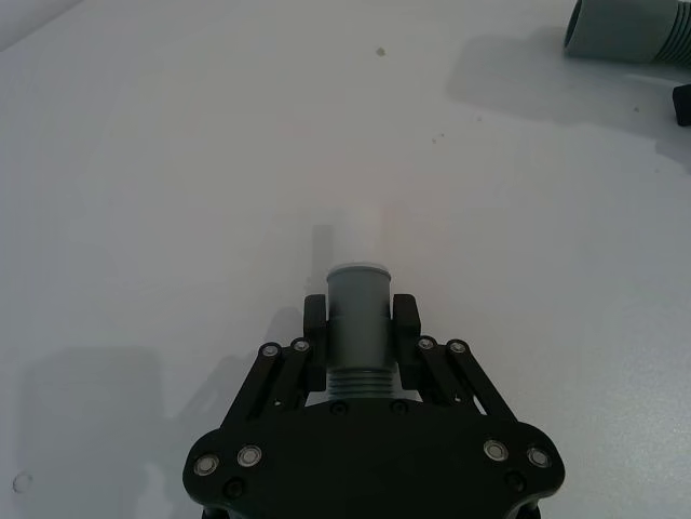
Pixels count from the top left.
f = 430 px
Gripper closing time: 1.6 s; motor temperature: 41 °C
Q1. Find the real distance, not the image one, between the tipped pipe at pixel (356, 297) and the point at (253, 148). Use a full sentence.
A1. The straight-line distance between the tipped pipe at pixel (356, 297) and the point at (253, 148) is 113mm.

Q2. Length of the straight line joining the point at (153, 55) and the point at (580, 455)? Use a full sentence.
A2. The point at (580, 455) lies at a distance from the point at (153, 55) of about 306mm.

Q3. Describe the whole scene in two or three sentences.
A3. A black two-fingered gripper reaches in from the bottom over a pale, mostly bare surface, with a grey cylinder between its fingers. Another grey cylinder with a ridged section lies at the top right, near a small black object at the edge. Soft shadows and a few small specks mark the surface.

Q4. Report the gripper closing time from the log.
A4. 1.6 s

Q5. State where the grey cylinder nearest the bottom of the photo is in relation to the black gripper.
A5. It is between the gripper's two fingers.

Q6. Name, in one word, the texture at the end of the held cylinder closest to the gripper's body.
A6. Ribbed

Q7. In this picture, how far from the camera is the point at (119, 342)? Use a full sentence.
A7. The point at (119, 342) lies at roughly 191mm from the camera.

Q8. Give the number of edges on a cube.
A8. 12 edges

